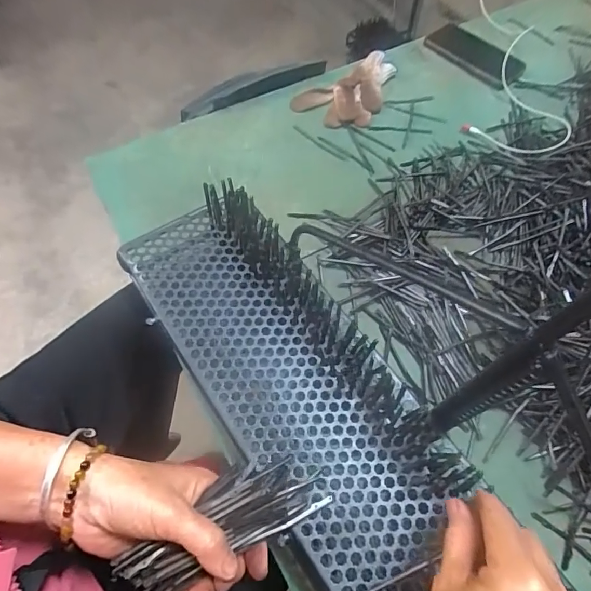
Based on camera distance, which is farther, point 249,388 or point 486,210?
point 486,210

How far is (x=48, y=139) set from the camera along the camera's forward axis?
146.3cm

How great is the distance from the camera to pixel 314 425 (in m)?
0.334

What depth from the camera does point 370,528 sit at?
297 millimetres

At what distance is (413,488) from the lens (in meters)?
0.311

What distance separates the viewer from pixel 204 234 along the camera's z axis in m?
0.430

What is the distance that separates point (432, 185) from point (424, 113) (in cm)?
15.4

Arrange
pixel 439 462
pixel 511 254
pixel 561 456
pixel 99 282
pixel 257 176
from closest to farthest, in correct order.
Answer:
1. pixel 439 462
2. pixel 561 456
3. pixel 511 254
4. pixel 257 176
5. pixel 99 282

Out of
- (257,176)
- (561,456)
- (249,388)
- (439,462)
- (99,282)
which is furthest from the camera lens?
(99,282)

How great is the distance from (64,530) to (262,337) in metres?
0.192

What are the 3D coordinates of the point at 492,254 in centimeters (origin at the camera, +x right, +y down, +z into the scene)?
(24.7, -5.1, 51.2)

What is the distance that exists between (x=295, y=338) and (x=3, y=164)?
5.078 ft

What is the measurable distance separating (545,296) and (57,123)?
1674 millimetres

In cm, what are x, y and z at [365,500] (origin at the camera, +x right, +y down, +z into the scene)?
(5.3, 15.4, 30.7)

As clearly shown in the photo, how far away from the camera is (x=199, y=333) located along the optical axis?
1.227 feet

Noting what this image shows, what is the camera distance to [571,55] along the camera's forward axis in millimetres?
712

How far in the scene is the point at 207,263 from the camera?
0.411 meters

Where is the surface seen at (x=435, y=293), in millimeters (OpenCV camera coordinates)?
(165, -3, 481)

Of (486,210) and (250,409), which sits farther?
(486,210)

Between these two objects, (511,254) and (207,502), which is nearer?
(207,502)

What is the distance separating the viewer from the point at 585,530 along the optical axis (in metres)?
0.365

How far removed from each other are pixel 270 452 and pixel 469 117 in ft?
1.853

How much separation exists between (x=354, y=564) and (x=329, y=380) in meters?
0.134
